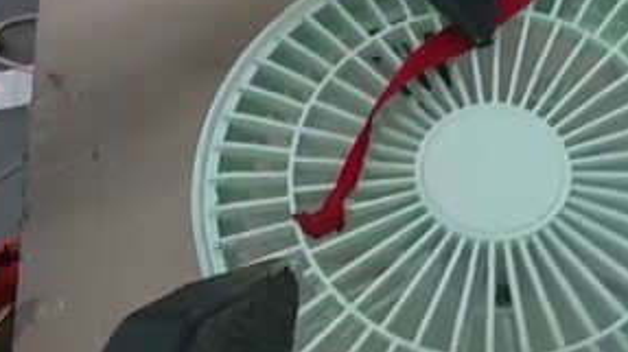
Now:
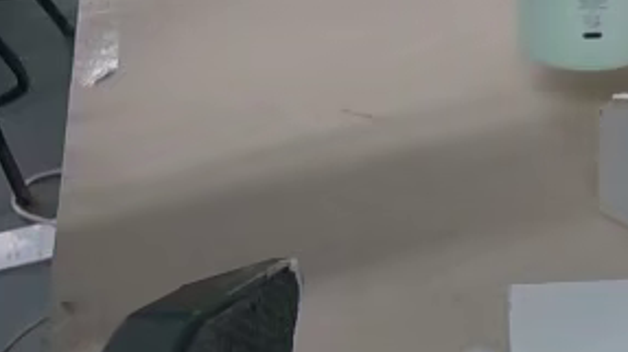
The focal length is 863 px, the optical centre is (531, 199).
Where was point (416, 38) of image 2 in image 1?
out of view
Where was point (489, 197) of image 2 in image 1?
hidden
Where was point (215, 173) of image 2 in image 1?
out of view
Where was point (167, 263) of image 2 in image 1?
[164, 39]
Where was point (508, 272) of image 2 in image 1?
hidden
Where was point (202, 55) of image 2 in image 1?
out of view
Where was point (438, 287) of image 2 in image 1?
hidden
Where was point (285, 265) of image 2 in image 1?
on the gripper
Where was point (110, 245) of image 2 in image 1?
[101, 20]
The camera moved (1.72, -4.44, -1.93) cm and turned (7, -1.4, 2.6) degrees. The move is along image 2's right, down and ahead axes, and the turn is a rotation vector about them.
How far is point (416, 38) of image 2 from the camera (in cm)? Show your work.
Match in image 1: out of view, so can't triangulate
Estimated depth ≈ 49.3 cm
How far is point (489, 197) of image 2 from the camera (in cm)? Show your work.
Match in image 1: hidden, so can't triangulate
Estimated depth ≈ 40.5 cm
